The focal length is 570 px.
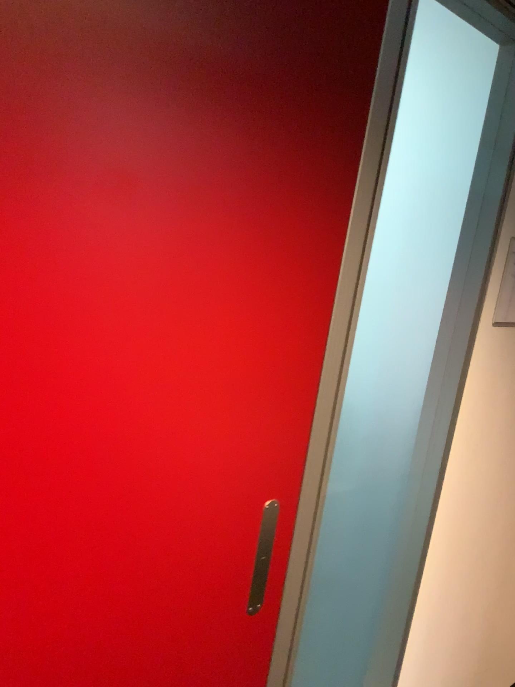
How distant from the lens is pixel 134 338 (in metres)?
0.80

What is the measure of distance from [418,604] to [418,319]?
767mm

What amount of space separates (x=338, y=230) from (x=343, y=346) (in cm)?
22

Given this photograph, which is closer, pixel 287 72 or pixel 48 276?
pixel 48 276

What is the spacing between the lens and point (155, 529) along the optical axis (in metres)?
0.90

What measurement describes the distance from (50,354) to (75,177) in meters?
0.22

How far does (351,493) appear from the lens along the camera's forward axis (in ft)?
4.55

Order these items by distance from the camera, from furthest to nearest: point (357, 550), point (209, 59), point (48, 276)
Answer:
point (357, 550) > point (209, 59) > point (48, 276)

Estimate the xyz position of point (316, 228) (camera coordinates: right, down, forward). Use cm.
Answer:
(10, -18, 98)

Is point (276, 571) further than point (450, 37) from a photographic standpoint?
No

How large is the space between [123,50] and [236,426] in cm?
58

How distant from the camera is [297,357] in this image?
3.33 ft

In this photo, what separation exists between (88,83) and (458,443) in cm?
124

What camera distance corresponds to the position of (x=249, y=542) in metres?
1.05

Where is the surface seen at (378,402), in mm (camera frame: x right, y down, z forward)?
(293, 160, 1372)

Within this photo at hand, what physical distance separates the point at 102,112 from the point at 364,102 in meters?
0.49

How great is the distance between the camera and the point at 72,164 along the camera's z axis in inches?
27.1

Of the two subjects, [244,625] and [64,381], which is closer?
[64,381]

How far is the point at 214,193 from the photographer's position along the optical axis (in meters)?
0.83

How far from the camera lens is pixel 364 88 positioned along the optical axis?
97 cm

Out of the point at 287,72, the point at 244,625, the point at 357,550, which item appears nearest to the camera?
the point at 287,72

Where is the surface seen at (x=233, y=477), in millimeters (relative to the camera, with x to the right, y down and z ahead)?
(-40, 246, 986)

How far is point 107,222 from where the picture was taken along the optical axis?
0.73 meters
